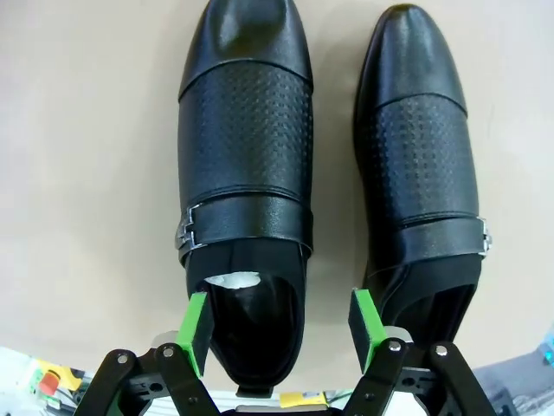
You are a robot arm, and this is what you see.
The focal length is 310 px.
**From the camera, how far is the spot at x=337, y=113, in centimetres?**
The depth is 21.4 centimetres.

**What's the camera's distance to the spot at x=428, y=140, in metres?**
I'd estimate 0.164 metres.

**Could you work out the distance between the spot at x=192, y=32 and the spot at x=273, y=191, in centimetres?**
Roughly 13.2 centimetres.

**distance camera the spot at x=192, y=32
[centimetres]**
I'd say 18.8 centimetres.

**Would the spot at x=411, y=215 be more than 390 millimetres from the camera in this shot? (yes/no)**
no

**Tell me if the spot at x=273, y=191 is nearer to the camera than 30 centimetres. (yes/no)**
yes

